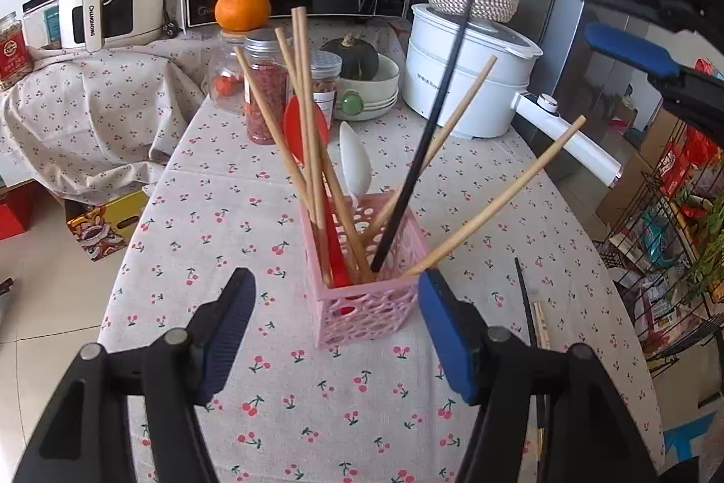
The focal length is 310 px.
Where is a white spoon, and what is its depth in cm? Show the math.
Pixel: (355, 163)
Opposite edges: (350, 126), (360, 196)
Size in pixels = sqrt((360 - 350)^2 + (196 - 126)^2) = 71 px
True size: about 4.7 cm
Distance = focal length * true size / size in pixels = 310 * 4.7 / 71 = 20.5 cm
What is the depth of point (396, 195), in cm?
21.8
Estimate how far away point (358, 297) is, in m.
0.180
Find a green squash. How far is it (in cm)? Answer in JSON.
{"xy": [354, 59], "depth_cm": 43.1}
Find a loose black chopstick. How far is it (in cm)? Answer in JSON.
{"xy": [527, 306], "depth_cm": 26.5}
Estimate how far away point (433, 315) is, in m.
0.098
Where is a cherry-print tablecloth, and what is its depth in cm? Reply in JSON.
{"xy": [329, 414], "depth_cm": 18.9}
